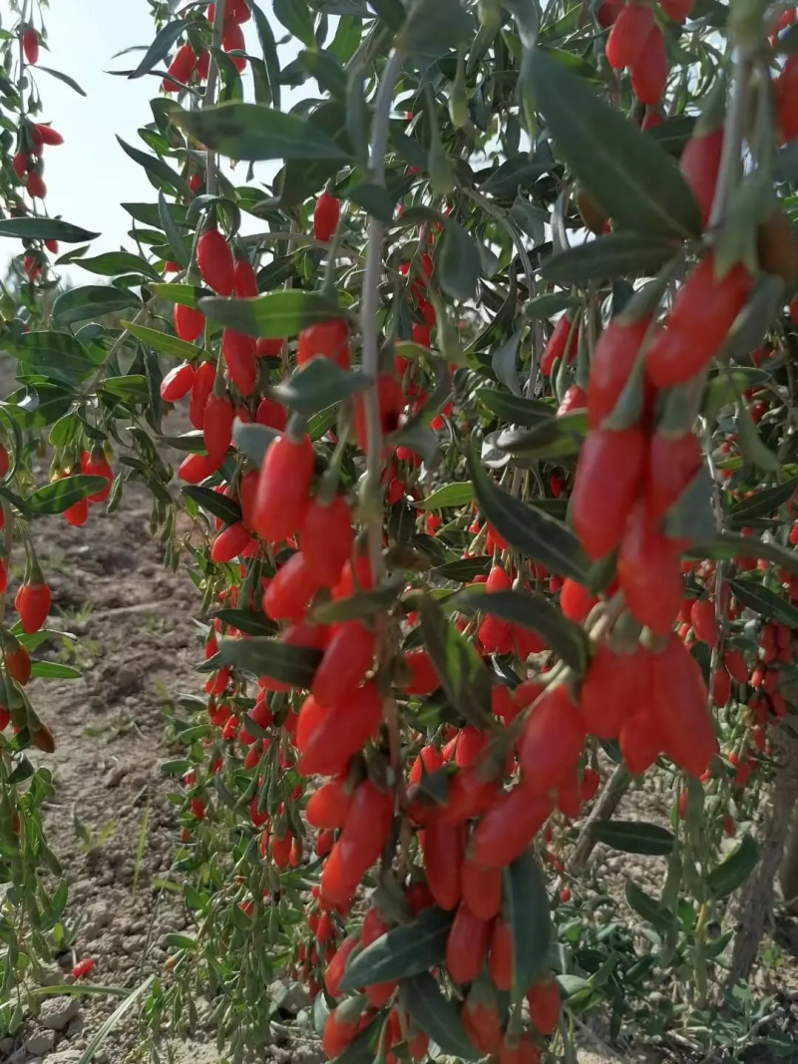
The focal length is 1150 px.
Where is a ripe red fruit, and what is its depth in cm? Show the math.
Pixel: (682, 708)
Opposite edges: (671, 635), (697, 775)
Size in the image = sqrt((697 - 671)^2 + (775 - 635)^2) = 142 px
True size: about 1.9 cm
Distance = focal length * true size / size in the image = 1150 * 1.9 / 142 = 15.4 cm
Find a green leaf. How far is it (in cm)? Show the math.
Pixel: (614, 157)
Opposite edges: (529, 61), (686, 237)
Size in the image = sqrt((686 - 529)^2 + (237 - 61)^2) = 236 px
True size: about 3.1 cm
Distance = focal length * true size / size in the image = 1150 * 3.1 / 236 = 15.1 cm
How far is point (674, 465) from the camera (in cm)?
14.3
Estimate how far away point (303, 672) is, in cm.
17.3
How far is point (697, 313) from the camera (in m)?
0.138
